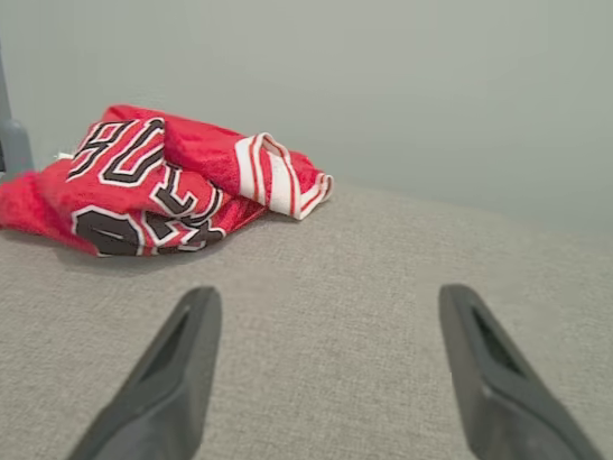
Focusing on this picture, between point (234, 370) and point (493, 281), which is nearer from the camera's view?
point (234, 370)

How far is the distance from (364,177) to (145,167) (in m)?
0.491

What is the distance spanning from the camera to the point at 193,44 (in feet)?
2.424

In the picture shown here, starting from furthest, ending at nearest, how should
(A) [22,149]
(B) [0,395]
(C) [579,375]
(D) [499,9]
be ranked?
(A) [22,149]
(D) [499,9]
(C) [579,375]
(B) [0,395]

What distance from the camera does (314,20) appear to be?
689mm

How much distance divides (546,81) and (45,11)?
0.658 metres

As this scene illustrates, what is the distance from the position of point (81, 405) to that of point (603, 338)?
0.895 ft

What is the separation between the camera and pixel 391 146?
745 mm

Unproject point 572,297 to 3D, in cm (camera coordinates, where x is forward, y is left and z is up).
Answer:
(34.3, -16.8, -4.4)

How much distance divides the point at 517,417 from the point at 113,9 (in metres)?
0.788

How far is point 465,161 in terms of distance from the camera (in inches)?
28.79

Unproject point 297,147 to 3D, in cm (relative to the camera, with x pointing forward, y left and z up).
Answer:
(77.8, 1.2, 11.3)

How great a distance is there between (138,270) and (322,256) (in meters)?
0.113

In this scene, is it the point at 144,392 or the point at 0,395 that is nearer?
the point at 144,392

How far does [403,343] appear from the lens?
291mm

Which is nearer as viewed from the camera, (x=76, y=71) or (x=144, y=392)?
(x=144, y=392)

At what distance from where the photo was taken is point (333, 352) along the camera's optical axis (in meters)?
0.282

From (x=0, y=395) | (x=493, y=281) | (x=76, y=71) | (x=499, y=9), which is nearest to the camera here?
(x=0, y=395)

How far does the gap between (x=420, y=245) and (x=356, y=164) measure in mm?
392

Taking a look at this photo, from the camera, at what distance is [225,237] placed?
379 millimetres

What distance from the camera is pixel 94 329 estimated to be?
0.291 metres

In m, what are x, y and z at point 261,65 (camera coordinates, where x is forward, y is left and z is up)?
(0.732, 0.058, 0.213)

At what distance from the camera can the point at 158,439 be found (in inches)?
2.99
